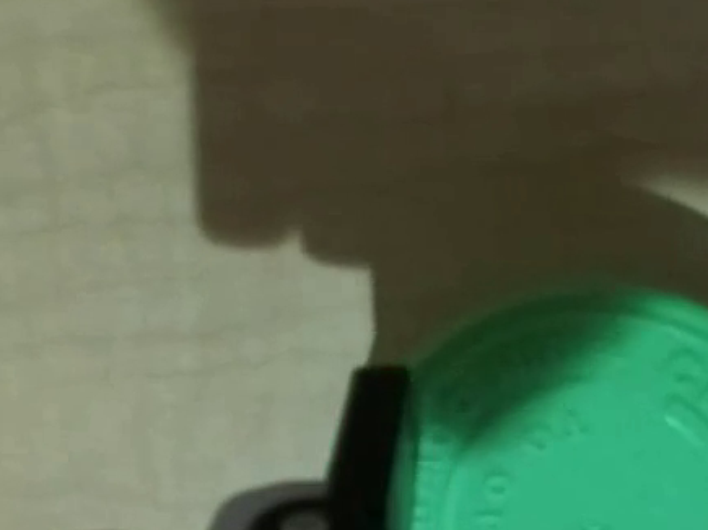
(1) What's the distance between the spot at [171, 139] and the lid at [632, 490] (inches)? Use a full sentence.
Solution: A string stretched from the spot at [171, 139] to the lid at [632, 490] would measure 3.4 in.
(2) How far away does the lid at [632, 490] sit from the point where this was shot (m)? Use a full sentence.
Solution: From where the picture was taken, the lid at [632, 490] is about 0.162 m away.
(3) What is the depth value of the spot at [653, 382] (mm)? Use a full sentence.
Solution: In camera coordinates, the spot at [653, 382] has a depth of 160 mm.
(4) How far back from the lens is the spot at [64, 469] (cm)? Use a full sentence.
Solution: The estimated depth of the spot at [64, 469] from the camera is 19.4 cm.
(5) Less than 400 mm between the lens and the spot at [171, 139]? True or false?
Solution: True.
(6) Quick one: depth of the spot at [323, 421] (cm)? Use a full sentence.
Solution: From the viewpoint of this photo, the spot at [323, 421] is 18.8 cm away.
